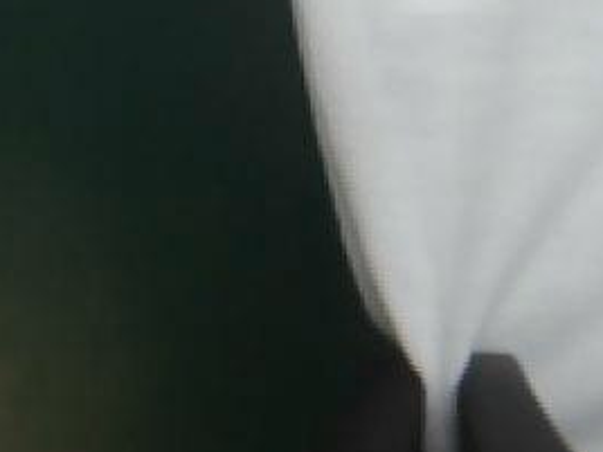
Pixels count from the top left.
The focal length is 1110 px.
depth from camera for the spot at x=34, y=306
Give it in cm.
20.4 centimetres
Depth to the spot at x=282, y=322, please. Give it in cm.
20.0 centimetres
How much distance separates the camera from the spot at x=208, y=41? Give it in cm.
19.7 centimetres
If I'm looking through this camera, how far away is the spot at x=23, y=270? Give it in cm.
20.4 centimetres
What's the camera's distance to the spot at x=50, y=3? Give it in cm.
19.9 centimetres
Tell me the distance from the viewpoint to the spot at x=221, y=399. Give it in cm.
20.2 centimetres
